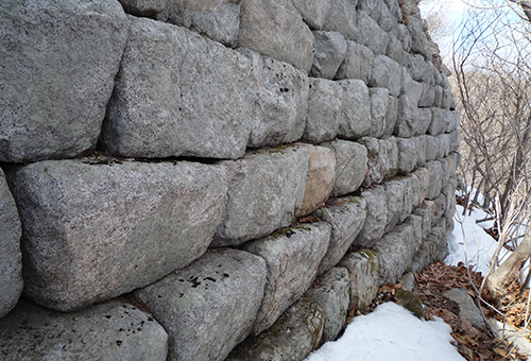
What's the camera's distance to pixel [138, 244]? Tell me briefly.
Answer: It's roughly 1017 mm from the lens.
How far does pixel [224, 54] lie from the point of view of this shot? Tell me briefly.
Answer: Approximately 1221 mm.
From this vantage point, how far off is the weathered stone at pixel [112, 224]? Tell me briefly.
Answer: Somewhere near 932 mm.
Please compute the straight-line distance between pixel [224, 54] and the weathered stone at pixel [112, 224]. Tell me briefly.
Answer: The distance is about 607 mm.
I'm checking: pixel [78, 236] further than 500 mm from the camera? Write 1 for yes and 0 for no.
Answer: 1
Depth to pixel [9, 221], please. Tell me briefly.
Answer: It's about 796 mm away.
